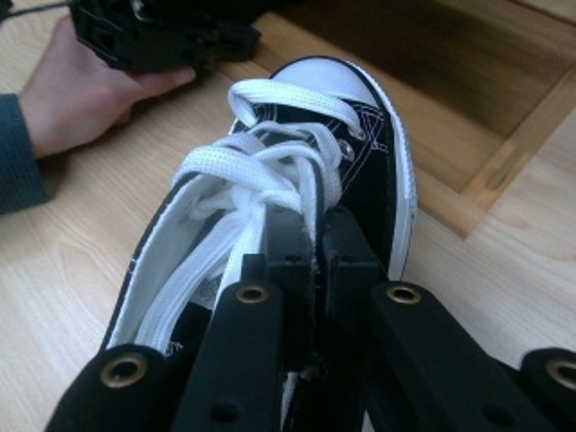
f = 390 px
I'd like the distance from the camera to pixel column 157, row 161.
0.306 m
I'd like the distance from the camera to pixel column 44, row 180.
0.308 m
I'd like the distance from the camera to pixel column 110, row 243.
0.278 m
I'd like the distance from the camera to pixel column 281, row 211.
0.112 m
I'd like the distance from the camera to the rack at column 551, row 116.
0.284 m
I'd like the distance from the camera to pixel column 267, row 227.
0.096 m
